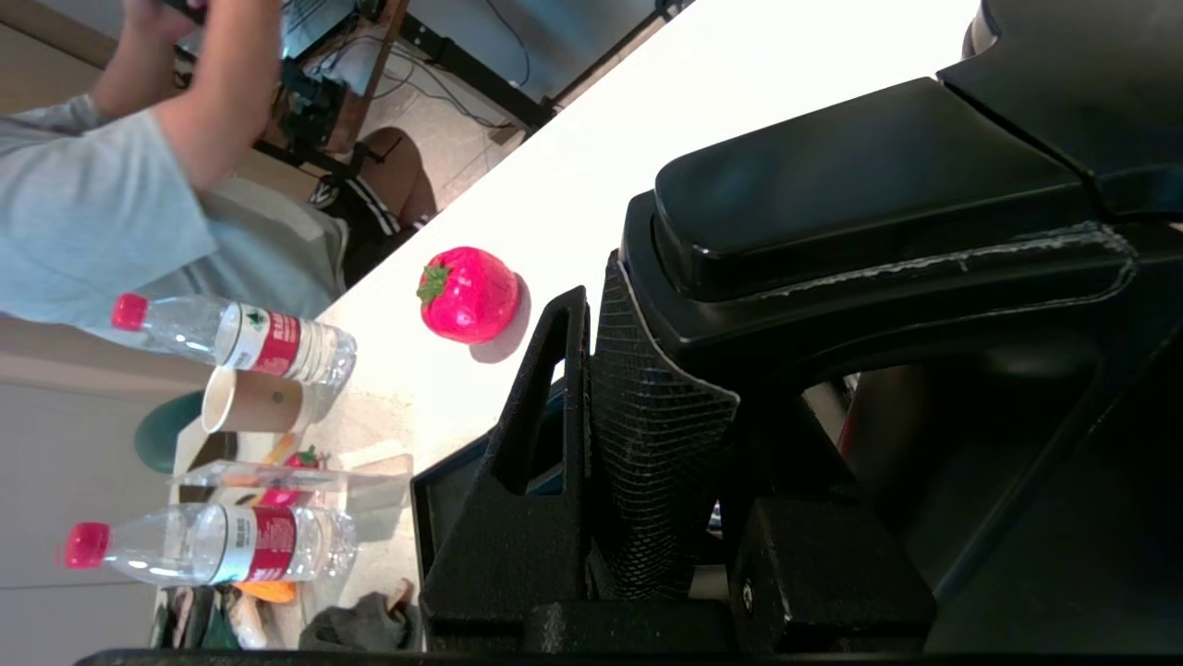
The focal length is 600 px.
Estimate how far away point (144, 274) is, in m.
0.787
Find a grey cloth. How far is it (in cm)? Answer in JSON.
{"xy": [347, 630], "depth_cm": 48.2}
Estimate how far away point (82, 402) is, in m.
1.728
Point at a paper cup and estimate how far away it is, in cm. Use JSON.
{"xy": [252, 403], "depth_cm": 63.0}
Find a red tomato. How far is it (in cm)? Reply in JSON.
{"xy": [466, 292], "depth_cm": 44.3}
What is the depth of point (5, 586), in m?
1.456
